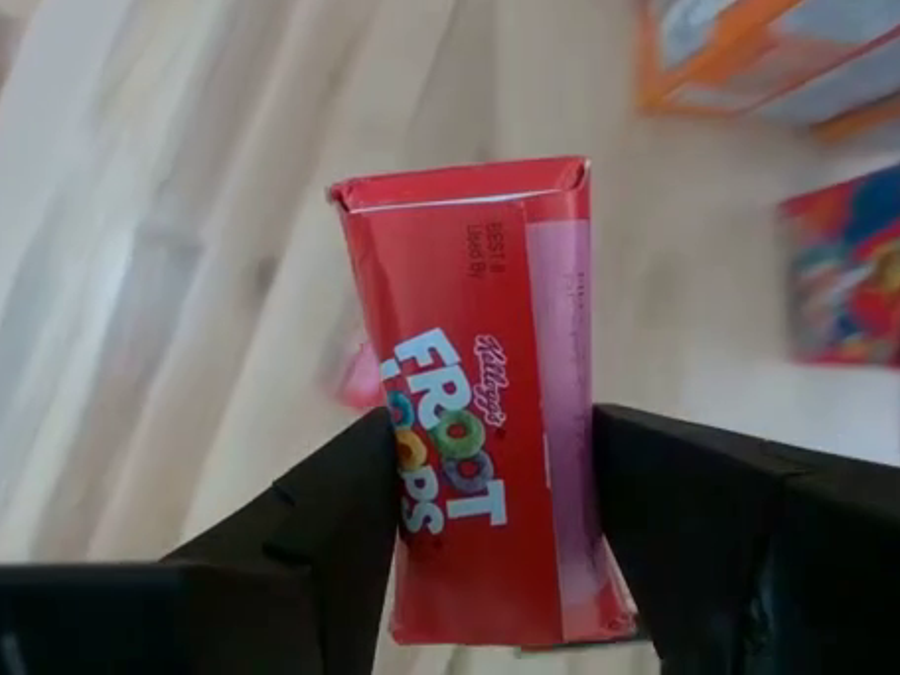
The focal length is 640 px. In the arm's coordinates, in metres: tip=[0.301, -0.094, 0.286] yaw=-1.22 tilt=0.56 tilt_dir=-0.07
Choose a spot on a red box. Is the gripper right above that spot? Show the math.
Red box: at (484, 387)
Where the gripper would land: (490, 436)
Offset right in the image ≈ -0.007 m
Offset up in the image ≈ 0.007 m
Image right, in the arm's axes = (cos(yaw), sin(yaw)) = (cos(-1.22), sin(-1.22)) = (0.344, -0.939)
Image up, in the arm's axes = (-sin(yaw), cos(yaw)) = (0.939, 0.344)
Move = offset right · image right + offset up · image up = -0.007 · (0.344, -0.939) + 0.007 · (0.939, 0.344) = (0.004, 0.009) m
Target = tip + move = (0.301, -0.094) + (0.004, 0.009) = (0.305, -0.085) m
Distance to move = √(0.004² + 0.009²) = 0.010 m
Lined up (within 0.02 m)? 0.010 < 0.02, so yes
